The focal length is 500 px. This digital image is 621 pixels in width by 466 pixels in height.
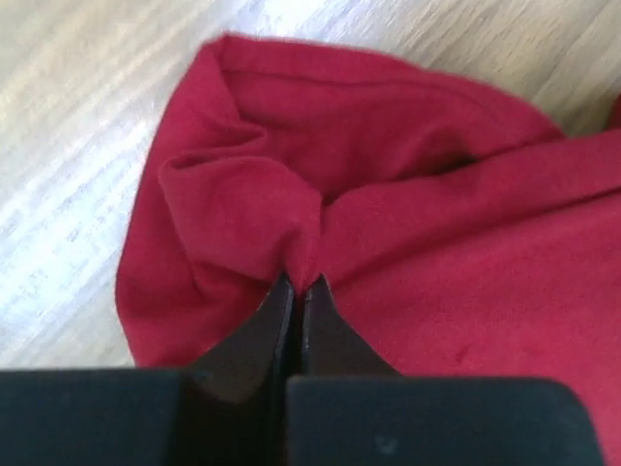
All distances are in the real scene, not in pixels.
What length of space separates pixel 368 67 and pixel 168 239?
87mm

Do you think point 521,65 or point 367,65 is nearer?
point 367,65

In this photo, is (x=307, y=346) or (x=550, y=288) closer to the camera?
(x=307, y=346)

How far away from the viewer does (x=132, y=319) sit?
16.0 cm

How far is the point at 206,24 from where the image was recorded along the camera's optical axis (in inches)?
6.32

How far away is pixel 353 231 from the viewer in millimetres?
154

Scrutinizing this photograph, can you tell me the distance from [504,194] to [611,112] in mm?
81

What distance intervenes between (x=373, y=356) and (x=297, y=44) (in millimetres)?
113

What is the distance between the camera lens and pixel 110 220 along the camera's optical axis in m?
0.170

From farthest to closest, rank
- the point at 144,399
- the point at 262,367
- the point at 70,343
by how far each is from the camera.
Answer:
1. the point at 70,343
2. the point at 262,367
3. the point at 144,399

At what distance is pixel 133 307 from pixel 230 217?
1.85 inches

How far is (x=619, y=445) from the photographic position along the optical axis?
19.2 cm

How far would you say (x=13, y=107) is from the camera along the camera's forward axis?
0.511 feet

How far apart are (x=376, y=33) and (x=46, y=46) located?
0.108m

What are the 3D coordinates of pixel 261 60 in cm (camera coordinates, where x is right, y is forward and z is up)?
(-1.6, 16.0, 5.6)

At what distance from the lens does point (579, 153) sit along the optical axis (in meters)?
0.157

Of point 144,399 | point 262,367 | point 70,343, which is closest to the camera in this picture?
point 144,399

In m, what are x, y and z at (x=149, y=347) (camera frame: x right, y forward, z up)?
(-0.051, 0.159, -0.036)

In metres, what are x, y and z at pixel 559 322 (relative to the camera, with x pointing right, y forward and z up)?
(0.082, 0.161, -0.029)

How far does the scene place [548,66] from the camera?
0.186 m

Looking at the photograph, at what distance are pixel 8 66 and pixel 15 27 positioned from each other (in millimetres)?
12

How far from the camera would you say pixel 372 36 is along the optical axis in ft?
0.562

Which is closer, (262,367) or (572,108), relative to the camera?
(262,367)
